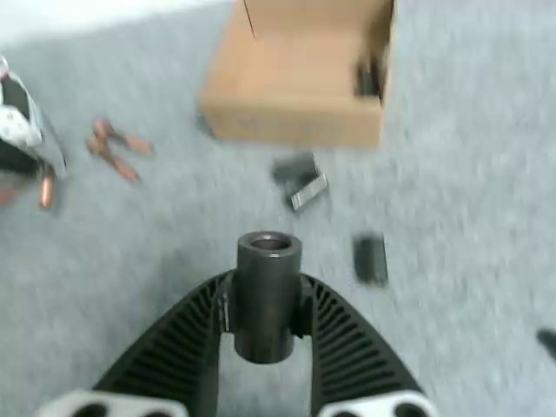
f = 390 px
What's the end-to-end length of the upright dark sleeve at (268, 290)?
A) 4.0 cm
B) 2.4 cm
A) 4.0 cm
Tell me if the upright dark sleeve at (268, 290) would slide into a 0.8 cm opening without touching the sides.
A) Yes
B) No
B) No
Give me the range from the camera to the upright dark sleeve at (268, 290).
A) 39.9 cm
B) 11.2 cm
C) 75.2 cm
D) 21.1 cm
B) 11.2 cm
